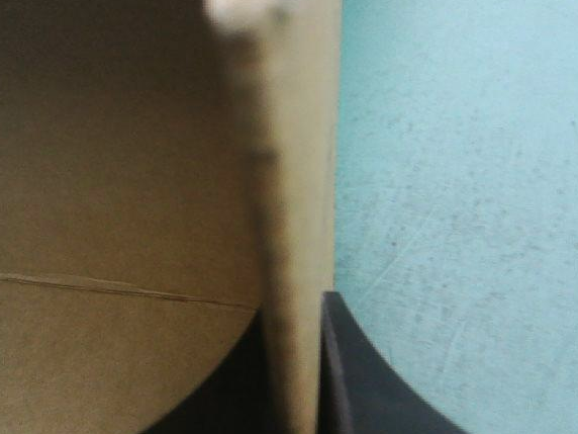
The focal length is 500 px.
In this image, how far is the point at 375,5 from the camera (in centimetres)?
31.2

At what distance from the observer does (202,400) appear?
76 mm

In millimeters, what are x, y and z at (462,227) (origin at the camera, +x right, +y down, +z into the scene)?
(87, 5, 249)

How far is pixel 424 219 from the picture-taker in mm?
253

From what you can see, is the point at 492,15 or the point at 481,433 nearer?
the point at 481,433

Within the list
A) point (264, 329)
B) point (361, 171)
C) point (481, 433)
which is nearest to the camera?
point (264, 329)

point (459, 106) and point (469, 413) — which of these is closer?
point (469, 413)

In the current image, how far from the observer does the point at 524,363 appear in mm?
222

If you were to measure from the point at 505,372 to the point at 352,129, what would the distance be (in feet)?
0.468

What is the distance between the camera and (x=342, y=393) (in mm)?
79

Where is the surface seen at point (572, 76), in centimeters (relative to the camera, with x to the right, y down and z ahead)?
(15.7, -7.8, 27.4)

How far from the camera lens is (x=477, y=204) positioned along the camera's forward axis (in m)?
0.252

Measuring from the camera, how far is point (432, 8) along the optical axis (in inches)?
12.01

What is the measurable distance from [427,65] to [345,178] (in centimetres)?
8.8

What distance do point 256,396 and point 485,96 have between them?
9.77 inches

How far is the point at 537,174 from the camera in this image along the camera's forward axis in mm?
254

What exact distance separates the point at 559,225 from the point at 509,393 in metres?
0.084

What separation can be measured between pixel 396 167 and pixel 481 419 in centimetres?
12.5

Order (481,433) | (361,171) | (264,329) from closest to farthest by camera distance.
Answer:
1. (264,329)
2. (481,433)
3. (361,171)

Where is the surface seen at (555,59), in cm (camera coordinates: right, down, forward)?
(15.1, -8.9, 28.0)

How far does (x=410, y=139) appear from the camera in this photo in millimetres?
271

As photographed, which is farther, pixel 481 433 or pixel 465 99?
pixel 465 99

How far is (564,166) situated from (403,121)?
84mm
